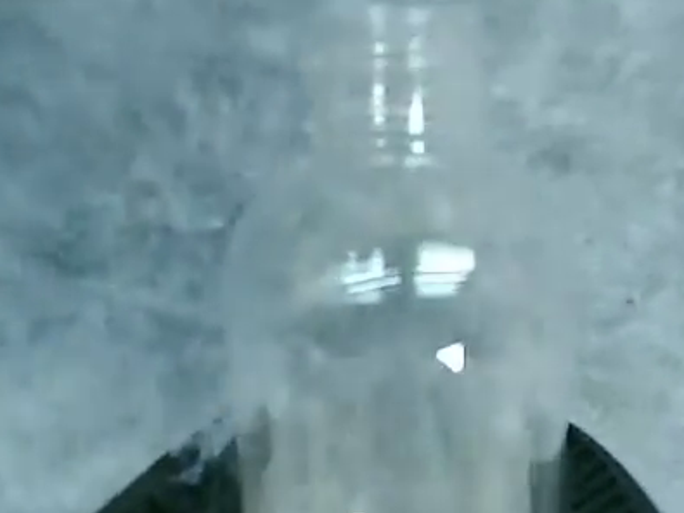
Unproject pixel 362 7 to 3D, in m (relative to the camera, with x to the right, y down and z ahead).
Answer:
(0.003, -0.036, 0.116)

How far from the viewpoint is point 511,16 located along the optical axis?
0.117 meters

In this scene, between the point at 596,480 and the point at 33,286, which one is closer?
the point at 596,480

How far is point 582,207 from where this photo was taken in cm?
12.5

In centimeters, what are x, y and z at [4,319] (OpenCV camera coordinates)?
(-5.6, 1.1, 13.1)

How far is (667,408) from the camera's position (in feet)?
0.442

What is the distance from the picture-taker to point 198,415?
0.446 ft

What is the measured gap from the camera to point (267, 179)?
123 millimetres

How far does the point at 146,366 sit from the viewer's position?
133 mm

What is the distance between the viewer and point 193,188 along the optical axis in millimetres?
124

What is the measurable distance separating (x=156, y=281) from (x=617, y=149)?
0.251 feet

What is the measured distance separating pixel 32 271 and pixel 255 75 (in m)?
0.049

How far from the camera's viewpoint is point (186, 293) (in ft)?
0.424

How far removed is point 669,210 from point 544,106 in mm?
27

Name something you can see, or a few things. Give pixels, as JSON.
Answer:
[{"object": "clear plastic bottle", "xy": [395, 274]}]

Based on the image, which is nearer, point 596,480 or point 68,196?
point 596,480

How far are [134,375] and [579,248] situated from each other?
0.078 m
